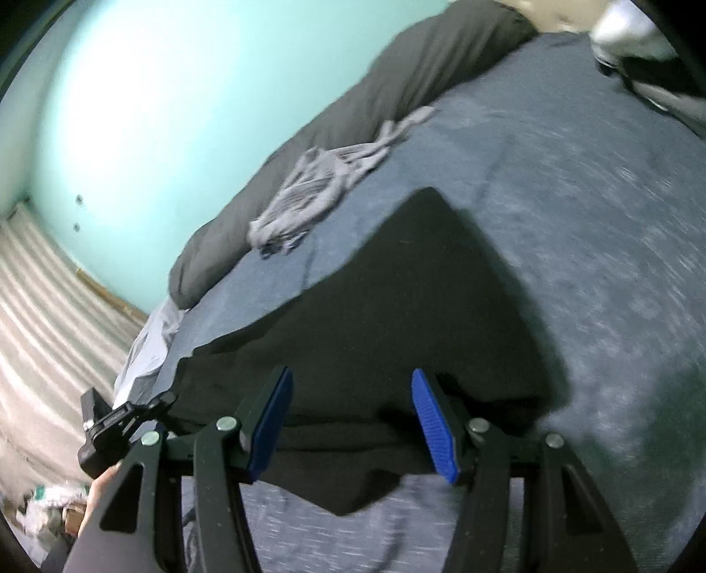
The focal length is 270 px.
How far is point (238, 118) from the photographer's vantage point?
84.0cm

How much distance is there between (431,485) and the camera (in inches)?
5.22

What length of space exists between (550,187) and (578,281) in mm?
109

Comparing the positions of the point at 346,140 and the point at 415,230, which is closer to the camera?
the point at 415,230

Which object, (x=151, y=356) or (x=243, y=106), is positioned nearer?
(x=243, y=106)

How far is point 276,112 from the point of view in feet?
2.736

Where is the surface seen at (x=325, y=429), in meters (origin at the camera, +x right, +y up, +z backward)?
(-0.019, -0.088, -0.177)

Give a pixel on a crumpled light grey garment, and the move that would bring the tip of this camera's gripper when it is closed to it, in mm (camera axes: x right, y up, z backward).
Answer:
(318, 190), offset (-86, 314, -488)

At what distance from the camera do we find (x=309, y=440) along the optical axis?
180 millimetres

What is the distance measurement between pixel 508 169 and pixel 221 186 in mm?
1171

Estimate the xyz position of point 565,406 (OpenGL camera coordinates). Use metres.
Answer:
(0.111, -0.053, -0.103)

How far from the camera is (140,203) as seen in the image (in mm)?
1056

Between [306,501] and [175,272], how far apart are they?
127.8 centimetres

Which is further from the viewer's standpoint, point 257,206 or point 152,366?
point 152,366

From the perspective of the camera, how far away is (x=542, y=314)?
14.3cm

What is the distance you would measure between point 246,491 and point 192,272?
3.495 feet

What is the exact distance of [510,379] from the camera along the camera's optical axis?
0.119 m

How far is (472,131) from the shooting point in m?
0.345
